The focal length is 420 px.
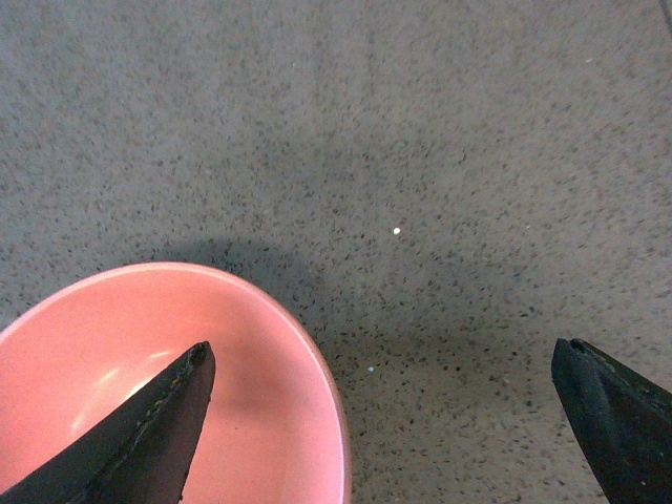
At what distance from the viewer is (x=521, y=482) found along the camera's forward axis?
169mm

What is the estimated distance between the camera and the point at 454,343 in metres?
0.19

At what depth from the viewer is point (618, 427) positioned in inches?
3.16

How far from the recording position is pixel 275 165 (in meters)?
0.23

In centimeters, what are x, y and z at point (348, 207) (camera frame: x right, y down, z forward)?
(0.6, -2.6, 22.2)

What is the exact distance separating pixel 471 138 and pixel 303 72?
0.364ft

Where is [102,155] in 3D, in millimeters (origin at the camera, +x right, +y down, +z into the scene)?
(-139, -60, 246)

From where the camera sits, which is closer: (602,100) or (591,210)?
(591,210)

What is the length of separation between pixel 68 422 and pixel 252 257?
4.15 inches

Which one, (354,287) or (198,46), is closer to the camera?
(354,287)

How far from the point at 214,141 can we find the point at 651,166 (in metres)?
0.24

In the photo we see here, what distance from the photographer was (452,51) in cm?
26.0

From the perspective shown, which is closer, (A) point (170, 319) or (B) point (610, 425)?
(B) point (610, 425)

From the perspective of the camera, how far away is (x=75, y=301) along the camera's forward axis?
0.15m

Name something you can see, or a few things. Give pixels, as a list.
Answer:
- bowl (253, 348)

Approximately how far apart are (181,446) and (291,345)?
0.06 m

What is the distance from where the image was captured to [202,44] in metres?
0.28

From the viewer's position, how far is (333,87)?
0.835 ft
